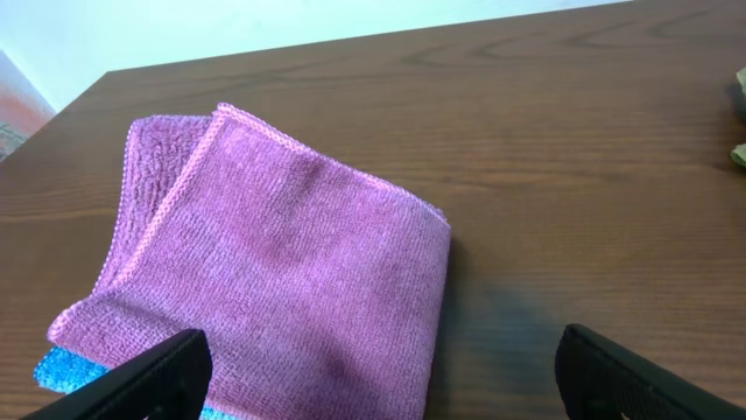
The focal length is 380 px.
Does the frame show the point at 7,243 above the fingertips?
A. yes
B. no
A. yes

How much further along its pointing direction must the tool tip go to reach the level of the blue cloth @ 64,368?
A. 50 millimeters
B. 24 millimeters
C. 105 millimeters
A. 50 millimeters

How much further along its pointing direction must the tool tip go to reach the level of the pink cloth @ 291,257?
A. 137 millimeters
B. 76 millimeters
B. 76 millimeters

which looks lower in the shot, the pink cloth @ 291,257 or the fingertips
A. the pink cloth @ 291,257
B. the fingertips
B. the fingertips

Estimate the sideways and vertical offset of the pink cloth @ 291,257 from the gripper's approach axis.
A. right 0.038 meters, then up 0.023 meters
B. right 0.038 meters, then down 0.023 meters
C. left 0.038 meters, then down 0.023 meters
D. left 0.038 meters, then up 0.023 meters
C. left 0.038 meters, then down 0.023 meters

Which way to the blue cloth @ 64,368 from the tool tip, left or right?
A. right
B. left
B. left

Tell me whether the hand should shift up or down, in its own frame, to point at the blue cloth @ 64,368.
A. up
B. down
B. down

